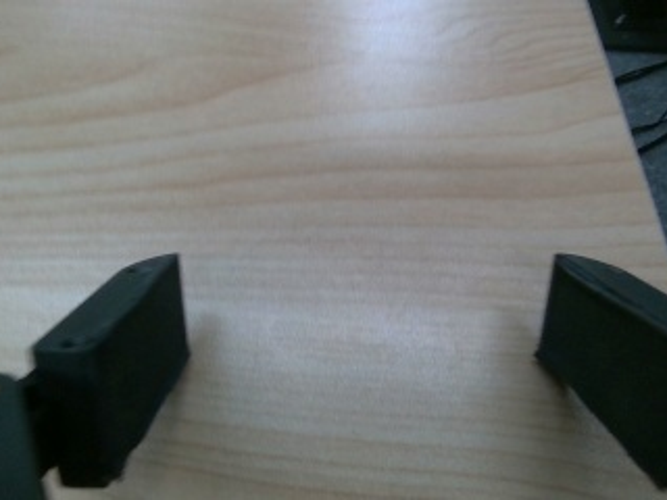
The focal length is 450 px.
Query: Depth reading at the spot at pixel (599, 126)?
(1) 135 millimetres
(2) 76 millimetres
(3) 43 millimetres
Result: 1
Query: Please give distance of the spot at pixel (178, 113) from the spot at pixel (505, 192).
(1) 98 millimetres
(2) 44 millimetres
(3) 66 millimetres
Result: 1
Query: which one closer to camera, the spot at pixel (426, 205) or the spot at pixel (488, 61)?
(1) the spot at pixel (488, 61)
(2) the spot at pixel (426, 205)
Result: 2
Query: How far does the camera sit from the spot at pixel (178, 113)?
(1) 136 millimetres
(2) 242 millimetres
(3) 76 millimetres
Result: 1
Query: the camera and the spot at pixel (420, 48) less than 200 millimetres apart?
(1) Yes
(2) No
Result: 1
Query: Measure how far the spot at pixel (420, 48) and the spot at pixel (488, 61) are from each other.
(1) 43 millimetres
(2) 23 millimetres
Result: 2
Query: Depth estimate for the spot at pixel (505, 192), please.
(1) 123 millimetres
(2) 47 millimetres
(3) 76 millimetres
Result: 1
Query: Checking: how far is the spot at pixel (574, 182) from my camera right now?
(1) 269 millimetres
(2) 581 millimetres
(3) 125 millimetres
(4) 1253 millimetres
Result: 3
